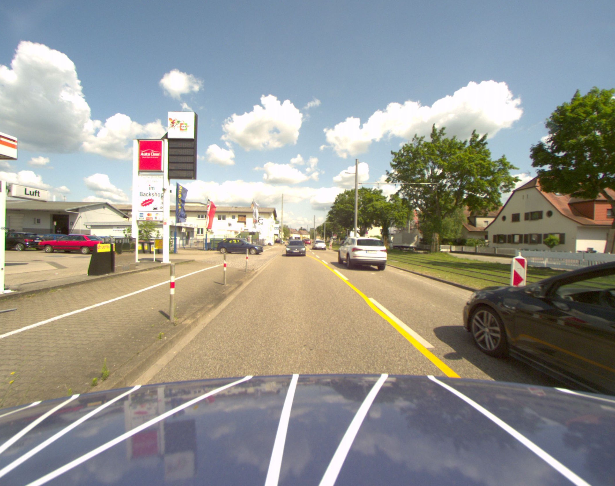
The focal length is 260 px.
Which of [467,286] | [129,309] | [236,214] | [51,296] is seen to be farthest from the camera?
[236,214]

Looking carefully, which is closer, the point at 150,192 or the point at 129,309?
the point at 129,309

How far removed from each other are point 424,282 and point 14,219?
59.8 meters

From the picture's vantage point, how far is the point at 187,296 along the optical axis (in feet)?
22.4

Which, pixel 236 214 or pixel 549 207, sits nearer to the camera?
pixel 549 207

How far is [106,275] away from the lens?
27.6 feet

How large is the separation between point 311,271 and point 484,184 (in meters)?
22.5

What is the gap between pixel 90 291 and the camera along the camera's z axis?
6784 millimetres

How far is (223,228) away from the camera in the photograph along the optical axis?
57458mm

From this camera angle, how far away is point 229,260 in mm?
17260

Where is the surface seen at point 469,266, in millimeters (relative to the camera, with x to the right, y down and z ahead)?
(11116, 1589, 18729)

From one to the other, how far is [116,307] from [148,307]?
25.3 inches

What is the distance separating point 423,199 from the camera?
3232 cm

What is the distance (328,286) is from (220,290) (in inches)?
137

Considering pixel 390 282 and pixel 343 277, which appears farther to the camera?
pixel 343 277

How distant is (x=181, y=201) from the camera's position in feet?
69.4

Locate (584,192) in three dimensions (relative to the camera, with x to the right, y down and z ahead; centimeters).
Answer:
(1534, -279, 1532)

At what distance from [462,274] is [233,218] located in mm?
50576

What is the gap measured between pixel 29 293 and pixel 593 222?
140 feet

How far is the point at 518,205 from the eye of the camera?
1418 inches

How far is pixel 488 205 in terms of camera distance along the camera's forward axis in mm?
31135

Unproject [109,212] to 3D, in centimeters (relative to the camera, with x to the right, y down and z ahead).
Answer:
(-3667, -553, 4689)

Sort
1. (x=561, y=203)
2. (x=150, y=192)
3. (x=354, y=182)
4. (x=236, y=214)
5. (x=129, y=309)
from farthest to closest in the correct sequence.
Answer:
(x=236, y=214) > (x=561, y=203) > (x=354, y=182) > (x=150, y=192) > (x=129, y=309)
